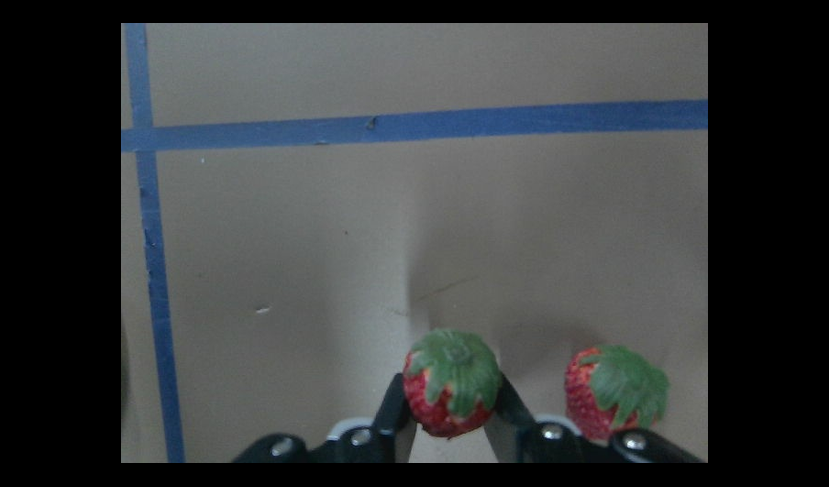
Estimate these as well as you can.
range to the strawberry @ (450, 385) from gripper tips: 37 mm
